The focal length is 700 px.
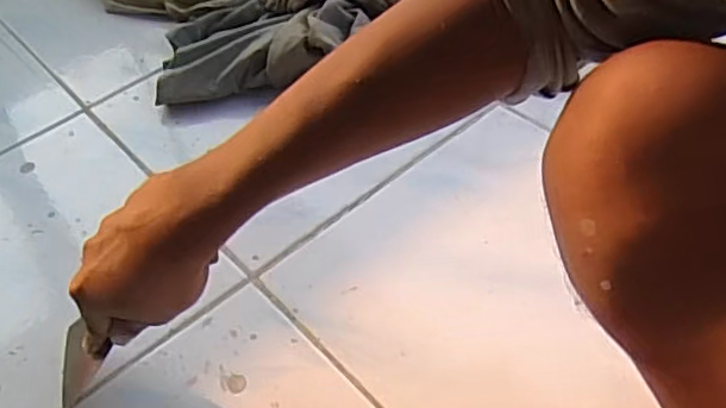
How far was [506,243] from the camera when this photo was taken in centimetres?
57.5

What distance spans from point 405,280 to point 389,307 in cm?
2.9

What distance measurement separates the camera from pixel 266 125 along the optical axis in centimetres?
35.9

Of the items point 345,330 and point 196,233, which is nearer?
point 196,233

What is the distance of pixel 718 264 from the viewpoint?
0.292 metres

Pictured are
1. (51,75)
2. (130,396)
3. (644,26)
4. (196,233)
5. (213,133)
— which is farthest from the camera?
(51,75)

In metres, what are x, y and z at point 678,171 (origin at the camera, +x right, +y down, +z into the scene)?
(0.125, -0.013, 0.289)

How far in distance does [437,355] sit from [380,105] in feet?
0.739

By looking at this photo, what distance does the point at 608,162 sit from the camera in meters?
0.297

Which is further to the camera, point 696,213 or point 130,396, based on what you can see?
point 130,396

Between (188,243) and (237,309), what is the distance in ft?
0.633

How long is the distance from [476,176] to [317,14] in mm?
234

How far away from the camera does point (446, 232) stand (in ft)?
1.932

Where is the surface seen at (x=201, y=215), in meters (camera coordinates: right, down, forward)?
(-0.083, 0.006, 0.354)

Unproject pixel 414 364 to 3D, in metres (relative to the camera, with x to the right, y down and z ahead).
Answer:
(0.035, 0.113, 0.509)

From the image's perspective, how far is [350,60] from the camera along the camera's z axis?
35.8 cm

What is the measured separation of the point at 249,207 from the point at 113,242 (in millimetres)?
85

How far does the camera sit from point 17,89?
2.428 feet

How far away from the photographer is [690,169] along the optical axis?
288 mm

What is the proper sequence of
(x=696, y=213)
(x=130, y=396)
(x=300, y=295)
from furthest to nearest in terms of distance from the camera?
(x=300, y=295), (x=130, y=396), (x=696, y=213)

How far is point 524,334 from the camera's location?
1.713ft

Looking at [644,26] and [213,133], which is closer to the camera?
[644,26]

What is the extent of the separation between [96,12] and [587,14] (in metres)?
0.689
